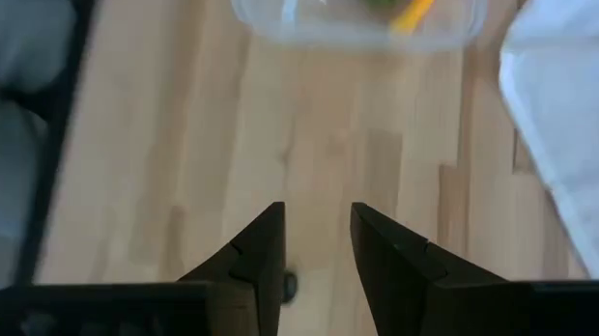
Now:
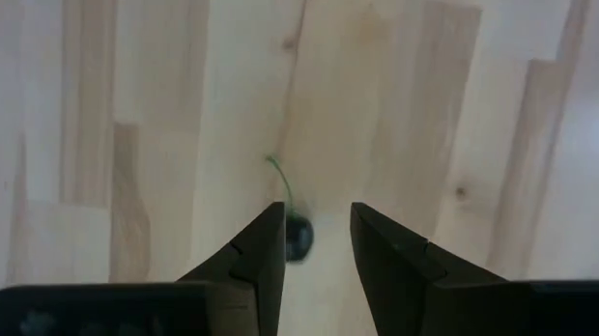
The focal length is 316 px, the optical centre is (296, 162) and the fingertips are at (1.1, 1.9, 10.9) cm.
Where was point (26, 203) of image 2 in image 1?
[107, 260]
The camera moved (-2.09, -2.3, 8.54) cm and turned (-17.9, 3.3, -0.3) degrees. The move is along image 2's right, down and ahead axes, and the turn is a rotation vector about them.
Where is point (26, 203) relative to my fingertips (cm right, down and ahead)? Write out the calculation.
Same point in image 1: (107, 260)
Lens distortion: small
Without the rotation = (107, 260) rotated by (17.9, -3.3, 0.3) degrees = (91, 159)
Shift in x = 91 − 26 = 65 px
Pixels from centre = 91 − 296 = -205 px
Depth = (focal length × move right − pixels from centre × move ahead) ÷ shift = (316 × (-2.09) − (-205) × 8.54) ÷ 65 = (-660.44 − (-1750.7)) ÷ 65 = 1090.26 ÷ 65 = 16.8 cm
Right of the camera = (x − centre x) × depth ÷ focal length = (26 − 296) × 16.8 ÷ 316 = -14.4 cm
Down from the camera = (y − centre y) × depth ÷ focal length = (203 − 162) × 16.8 ÷ 316 = 2.2 cm
Offset = (right, down, depth) − fingertips = (-14.4, 2.2, 16.8) − (1.1, 1.9, 10.9) = (-15.5, 0.3, 5.9) cm
If I closed now, would that point be between the fingertips? no
